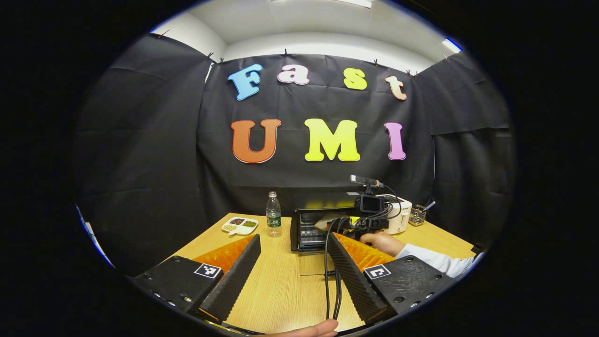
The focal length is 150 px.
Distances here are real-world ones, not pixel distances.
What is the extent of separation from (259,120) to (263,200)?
56.9 centimetres

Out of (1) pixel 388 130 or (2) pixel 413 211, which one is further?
(1) pixel 388 130

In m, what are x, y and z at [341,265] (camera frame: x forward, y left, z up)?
(0.096, -0.036, -0.089)

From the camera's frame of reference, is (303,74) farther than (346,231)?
Yes

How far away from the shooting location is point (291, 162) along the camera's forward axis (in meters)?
0.890

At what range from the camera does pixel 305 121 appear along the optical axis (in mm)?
896

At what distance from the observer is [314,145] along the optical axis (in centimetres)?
90.3

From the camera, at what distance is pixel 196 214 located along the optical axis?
771 millimetres

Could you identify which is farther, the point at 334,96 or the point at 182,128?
the point at 334,96

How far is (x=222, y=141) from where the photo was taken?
0.849 metres

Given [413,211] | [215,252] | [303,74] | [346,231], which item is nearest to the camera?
[215,252]

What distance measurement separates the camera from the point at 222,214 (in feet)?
2.897

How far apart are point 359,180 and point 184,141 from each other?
956 millimetres

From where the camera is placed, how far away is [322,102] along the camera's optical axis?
0.897m

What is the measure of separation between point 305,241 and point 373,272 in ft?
1.525

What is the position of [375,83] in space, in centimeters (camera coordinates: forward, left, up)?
(88.2, -61.6, 79.7)

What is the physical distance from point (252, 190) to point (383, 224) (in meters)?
0.750

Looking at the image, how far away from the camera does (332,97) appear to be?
2.941 feet

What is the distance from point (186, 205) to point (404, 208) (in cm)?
116.1

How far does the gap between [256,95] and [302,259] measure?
1061 mm

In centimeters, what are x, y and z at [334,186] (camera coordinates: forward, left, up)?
(88.5, -22.0, -11.0)

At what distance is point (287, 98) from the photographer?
88.0 cm

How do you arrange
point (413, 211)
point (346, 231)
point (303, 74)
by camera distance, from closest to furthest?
point (346, 231), point (413, 211), point (303, 74)
